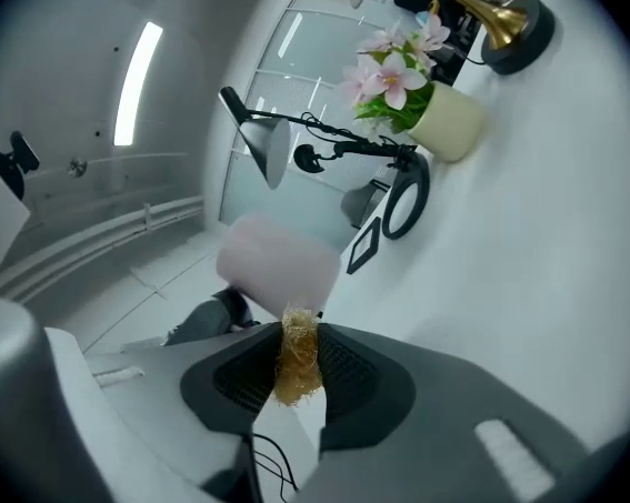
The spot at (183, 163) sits 6.6 ft from the camera.
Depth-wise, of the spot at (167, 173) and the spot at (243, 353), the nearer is the spot at (243, 353).
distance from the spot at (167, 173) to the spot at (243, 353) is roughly 10.1 ft
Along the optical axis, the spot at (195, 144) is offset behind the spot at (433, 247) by 5.5 ft.
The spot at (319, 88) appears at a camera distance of 4.7 ft.
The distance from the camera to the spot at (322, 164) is 5.9 ft.
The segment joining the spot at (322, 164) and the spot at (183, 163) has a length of 7.2 ft.
